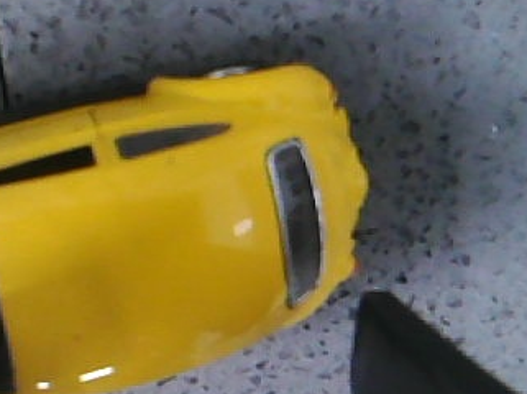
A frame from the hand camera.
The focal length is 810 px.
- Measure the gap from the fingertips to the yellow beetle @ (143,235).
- roughly 20 millimeters
